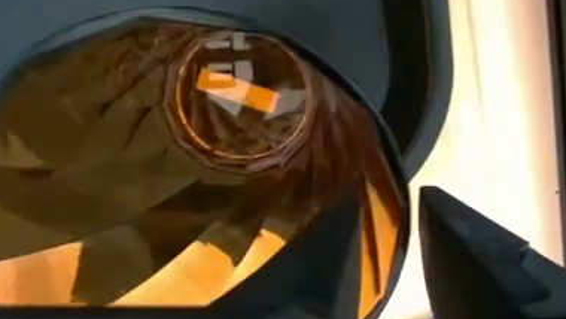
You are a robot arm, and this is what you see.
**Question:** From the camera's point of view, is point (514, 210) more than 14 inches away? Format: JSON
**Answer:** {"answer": false}

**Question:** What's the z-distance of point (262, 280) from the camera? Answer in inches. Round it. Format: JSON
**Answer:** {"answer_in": 3}

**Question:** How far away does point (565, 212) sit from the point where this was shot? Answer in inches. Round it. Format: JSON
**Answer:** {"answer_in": 10}

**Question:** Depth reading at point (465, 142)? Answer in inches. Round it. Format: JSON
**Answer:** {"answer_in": 10}

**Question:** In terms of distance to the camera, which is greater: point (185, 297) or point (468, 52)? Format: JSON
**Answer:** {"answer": "point (468, 52)"}

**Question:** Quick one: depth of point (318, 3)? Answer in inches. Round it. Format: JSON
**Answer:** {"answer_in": 9}

